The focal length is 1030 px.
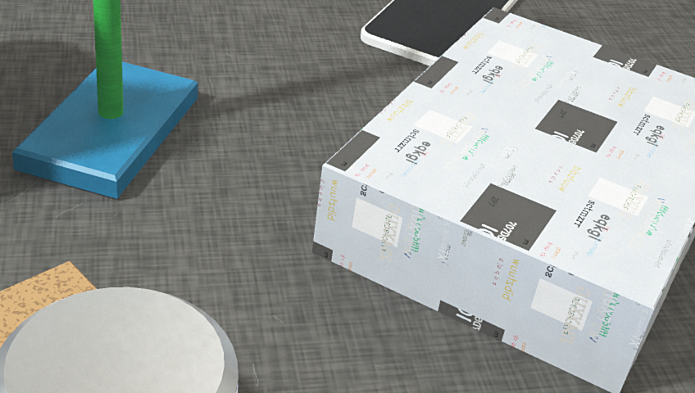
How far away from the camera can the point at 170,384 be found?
0.27 meters

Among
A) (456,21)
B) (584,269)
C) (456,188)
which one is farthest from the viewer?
(456,21)

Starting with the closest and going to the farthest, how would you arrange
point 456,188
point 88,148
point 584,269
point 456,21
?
point 584,269 → point 456,188 → point 88,148 → point 456,21

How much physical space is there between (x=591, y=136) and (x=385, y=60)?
0.18 meters

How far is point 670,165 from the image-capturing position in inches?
19.79

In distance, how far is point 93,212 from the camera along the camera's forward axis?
0.51m

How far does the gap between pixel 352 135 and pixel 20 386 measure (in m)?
0.34

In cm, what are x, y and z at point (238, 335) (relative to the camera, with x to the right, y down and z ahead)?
(-4.9, 6.2, 45.7)

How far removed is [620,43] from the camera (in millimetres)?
714

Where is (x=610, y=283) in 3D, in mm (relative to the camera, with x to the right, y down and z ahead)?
(110, 36, 428)

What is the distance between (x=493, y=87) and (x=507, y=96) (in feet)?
0.03

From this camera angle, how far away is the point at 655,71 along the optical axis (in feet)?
1.89

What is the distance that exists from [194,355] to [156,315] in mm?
19

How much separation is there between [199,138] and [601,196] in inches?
8.78

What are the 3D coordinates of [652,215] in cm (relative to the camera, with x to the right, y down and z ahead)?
(13.9, 0.9, 46.9)

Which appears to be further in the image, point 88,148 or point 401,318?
point 88,148

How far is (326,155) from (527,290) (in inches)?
6.52

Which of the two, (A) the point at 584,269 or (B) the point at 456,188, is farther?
(B) the point at 456,188

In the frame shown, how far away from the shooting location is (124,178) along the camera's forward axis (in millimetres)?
522

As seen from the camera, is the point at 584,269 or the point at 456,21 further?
the point at 456,21

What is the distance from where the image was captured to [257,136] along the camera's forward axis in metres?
0.58

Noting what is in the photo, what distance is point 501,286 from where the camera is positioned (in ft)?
1.49

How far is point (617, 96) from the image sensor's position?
55.0cm
